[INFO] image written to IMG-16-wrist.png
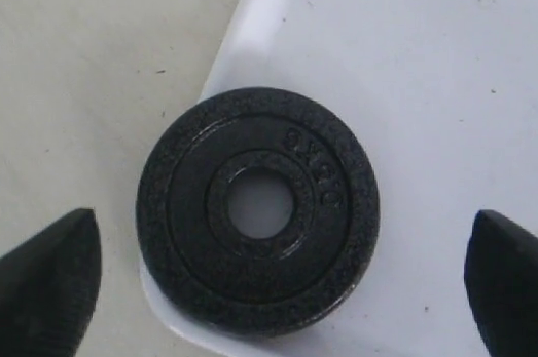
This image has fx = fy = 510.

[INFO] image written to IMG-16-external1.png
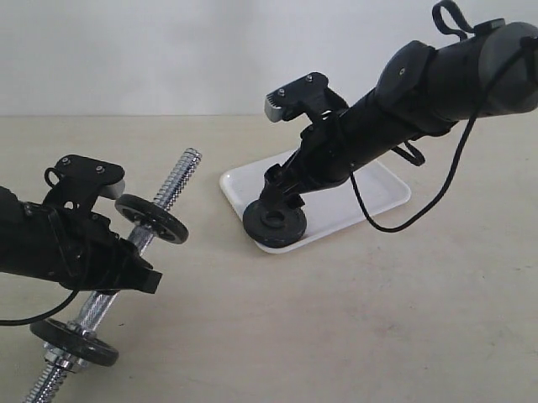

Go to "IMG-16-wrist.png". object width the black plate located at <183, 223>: 89 millimetres
